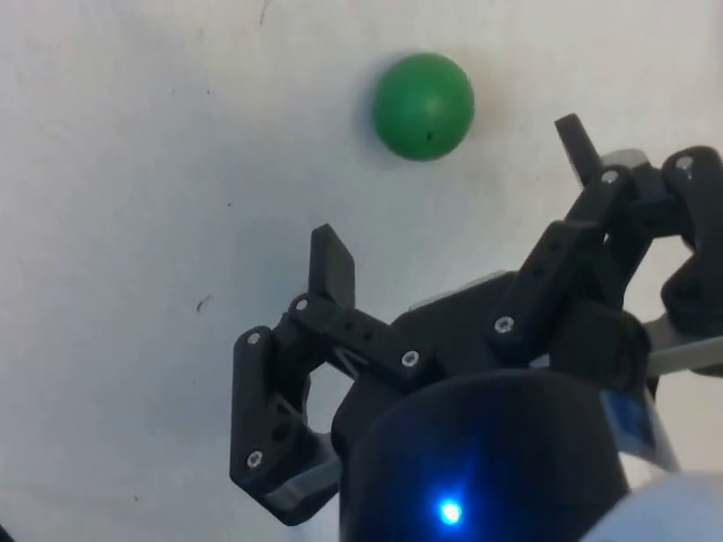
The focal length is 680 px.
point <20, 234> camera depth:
36.5 centimetres
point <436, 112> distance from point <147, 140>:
14.1 centimetres
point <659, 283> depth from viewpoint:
38.9 centimetres
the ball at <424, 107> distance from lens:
27.8 centimetres
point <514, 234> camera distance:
36.4 centimetres
